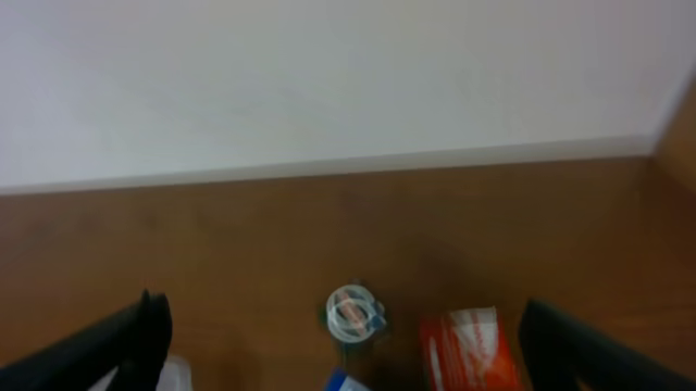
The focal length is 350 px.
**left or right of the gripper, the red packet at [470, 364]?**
right

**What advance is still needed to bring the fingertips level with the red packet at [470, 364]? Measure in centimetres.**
About 16.5 cm, forward only.

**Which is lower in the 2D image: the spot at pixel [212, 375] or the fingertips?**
The spot at pixel [212, 375] is lower in the 2D image.

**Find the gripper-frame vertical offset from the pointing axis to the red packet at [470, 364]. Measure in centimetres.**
It's 21.4 cm down.

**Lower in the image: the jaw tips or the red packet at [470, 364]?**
The red packet at [470, 364] is lower in the image.

